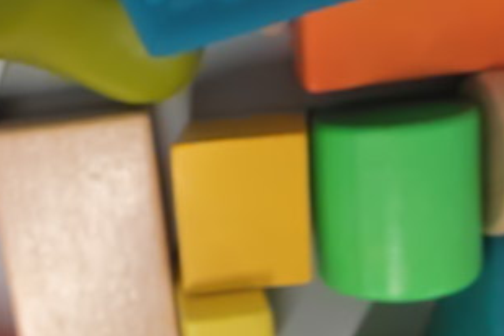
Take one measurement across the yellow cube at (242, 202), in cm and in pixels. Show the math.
Physical size ≈ 3.3 cm
Endpoints: (175, 206), (309, 199)
Size in pixels = sqrt((309 - 175)^2 + (206 - 199)^2) = 134 px
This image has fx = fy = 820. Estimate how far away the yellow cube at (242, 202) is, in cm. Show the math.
Distance = focal length * physical size / size in pixels = 820 * 3.3 / 134 = 20.2 cm
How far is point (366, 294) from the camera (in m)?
0.212
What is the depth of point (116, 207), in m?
0.217
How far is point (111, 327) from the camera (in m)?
0.227
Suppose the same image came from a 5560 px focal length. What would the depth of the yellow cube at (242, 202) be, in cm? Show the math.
Distance = focal length * physical size / size in pixels = 5560 * 3.3 / 134 = 136.9 cm
